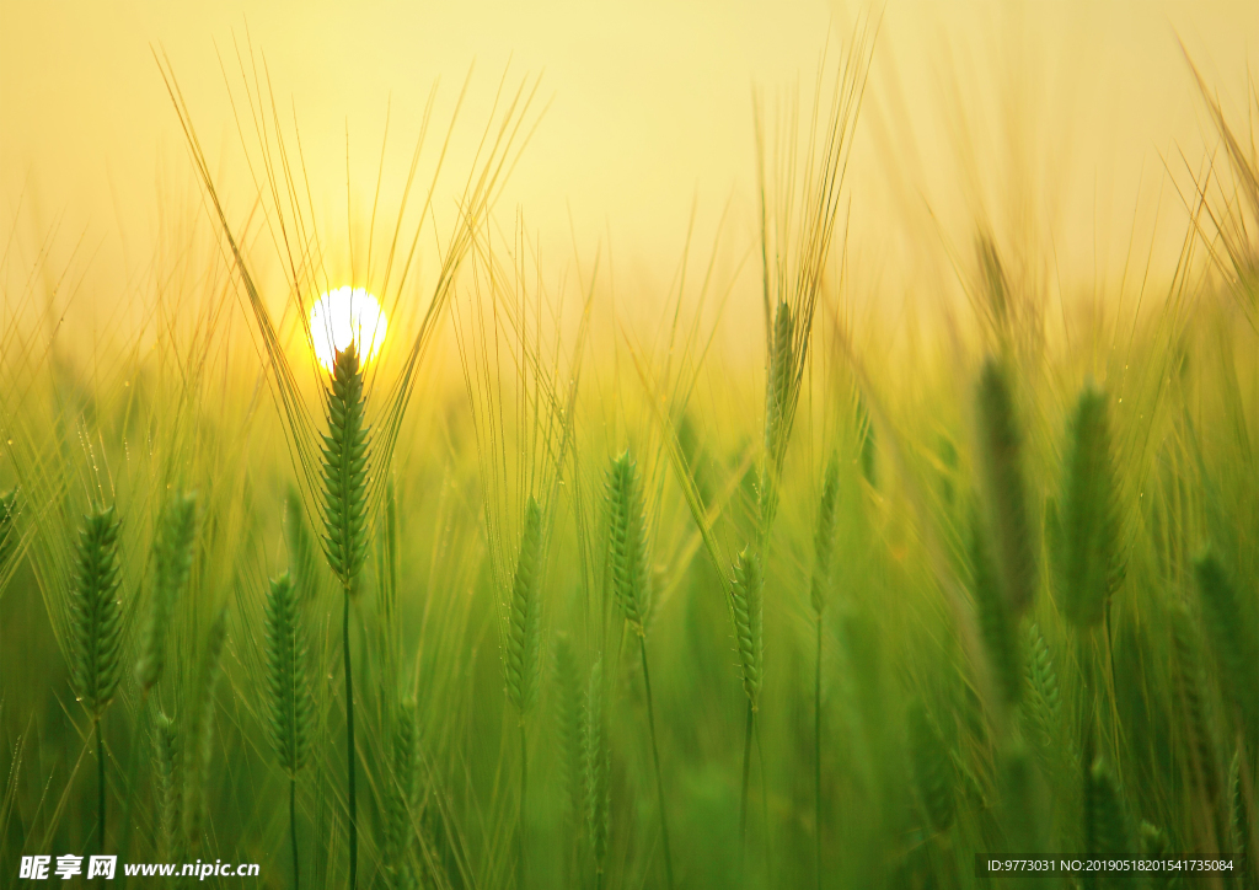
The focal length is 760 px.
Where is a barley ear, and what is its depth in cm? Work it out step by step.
Location: (1005, 487)
Opposite edges: (990, 359), (1019, 614)
Span in the image = √((1019 - 990)² + (614 - 359)²) = 257 px
Physical span ≈ 7.0 cm
Depth = focal length · physical span / span in the image = 760 · 7.0 / 257 = 20.7 cm
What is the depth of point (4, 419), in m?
0.303
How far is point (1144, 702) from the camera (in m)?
0.287
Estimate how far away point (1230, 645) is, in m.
0.234
